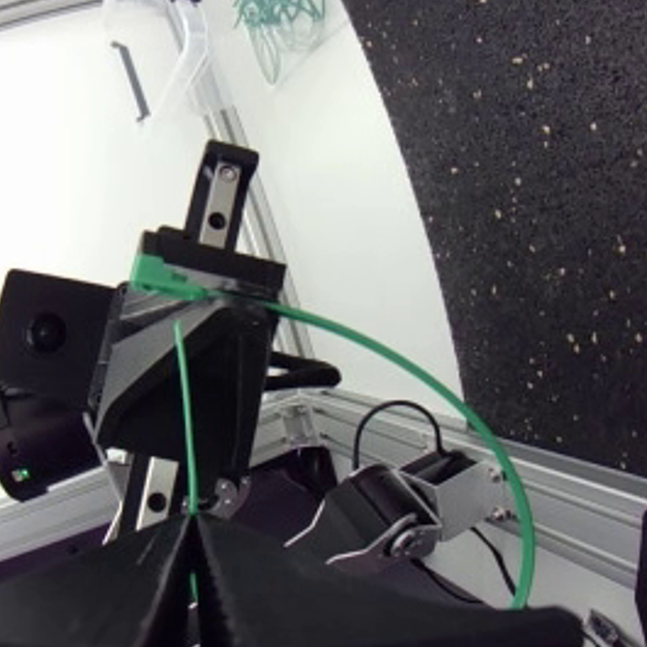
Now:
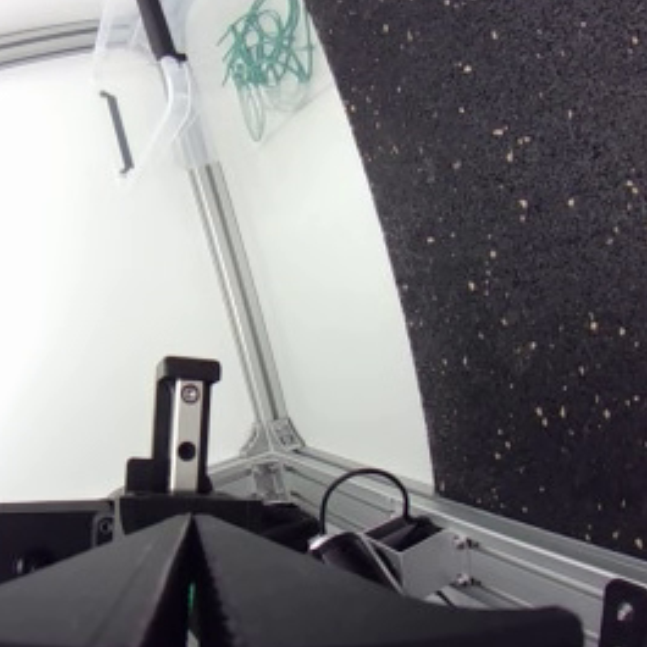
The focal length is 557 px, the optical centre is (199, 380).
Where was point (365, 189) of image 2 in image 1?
[385, 123]
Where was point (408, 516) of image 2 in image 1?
[442, 450]
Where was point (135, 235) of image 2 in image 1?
[153, 183]
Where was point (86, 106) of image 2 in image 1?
[98, 58]
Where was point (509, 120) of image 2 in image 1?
[527, 48]
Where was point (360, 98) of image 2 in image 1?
[375, 34]
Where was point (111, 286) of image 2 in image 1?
[131, 235]
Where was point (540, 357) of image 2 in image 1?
[570, 283]
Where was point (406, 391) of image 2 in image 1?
[435, 325]
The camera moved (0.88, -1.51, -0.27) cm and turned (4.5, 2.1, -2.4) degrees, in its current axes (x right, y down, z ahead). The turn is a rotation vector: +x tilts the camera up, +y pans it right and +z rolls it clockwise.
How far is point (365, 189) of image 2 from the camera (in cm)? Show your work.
Same point in image 1: (385, 123)
Lens distortion: too large to triangulate
Depth by eye: about 48.2 cm
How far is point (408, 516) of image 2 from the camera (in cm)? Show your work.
Same point in image 1: (442, 450)
Lens distortion: too large to triangulate
Depth by eye: about 47.7 cm
